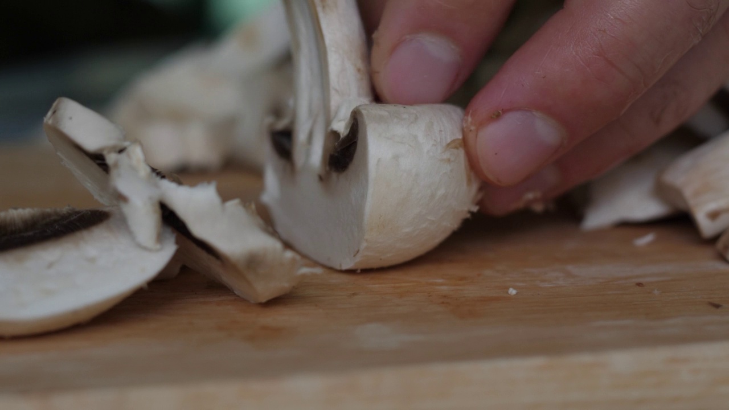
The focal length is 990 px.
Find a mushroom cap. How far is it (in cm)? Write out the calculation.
Position in the image: (378, 191)
Edge pixels: (279, 233), (463, 152)
Span in pixels = √((463 - 279)² + (233 - 152)²) = 201 px
Real span ≈ 2.7 cm
Depth = focal length · real span / span in pixels = 990 · 2.7 / 201 = 13.3 cm
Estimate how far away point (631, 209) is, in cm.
16.5
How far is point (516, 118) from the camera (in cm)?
13.6
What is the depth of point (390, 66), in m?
0.14
